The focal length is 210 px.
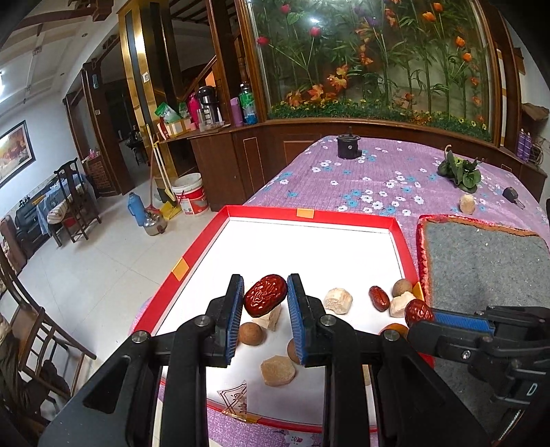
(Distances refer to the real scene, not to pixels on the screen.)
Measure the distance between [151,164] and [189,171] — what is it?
42.5cm

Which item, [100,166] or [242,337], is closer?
[242,337]

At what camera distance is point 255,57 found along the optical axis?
1152 millimetres

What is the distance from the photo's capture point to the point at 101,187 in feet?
10.22

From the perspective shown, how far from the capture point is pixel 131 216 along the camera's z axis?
2.26 m

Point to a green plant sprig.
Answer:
(461, 170)

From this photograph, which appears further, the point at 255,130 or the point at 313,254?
the point at 255,130

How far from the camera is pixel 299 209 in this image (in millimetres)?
299

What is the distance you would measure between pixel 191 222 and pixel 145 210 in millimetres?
546

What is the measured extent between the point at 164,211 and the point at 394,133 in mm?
2179

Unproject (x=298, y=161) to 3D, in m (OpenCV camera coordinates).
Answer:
(0.091, -0.169, 0.543)

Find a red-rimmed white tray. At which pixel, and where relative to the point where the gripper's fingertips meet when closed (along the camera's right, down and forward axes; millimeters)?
[311,212], offset (67, -53, 165)

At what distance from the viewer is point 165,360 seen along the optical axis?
0.06 metres

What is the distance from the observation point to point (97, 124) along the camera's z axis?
7.666ft

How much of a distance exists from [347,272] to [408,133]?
51.24 inches

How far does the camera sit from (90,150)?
3001 millimetres

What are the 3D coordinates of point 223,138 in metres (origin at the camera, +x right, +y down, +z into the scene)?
(-0.295, -0.636, 1.437)

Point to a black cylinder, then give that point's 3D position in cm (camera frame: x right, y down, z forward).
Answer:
(348, 146), at (22.8, -21.4, 51.6)

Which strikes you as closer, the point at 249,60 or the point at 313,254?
the point at 313,254

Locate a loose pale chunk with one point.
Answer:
[468, 204]

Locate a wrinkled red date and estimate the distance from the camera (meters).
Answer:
[265, 295], 0.108 meters

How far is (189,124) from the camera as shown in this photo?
1.75 metres
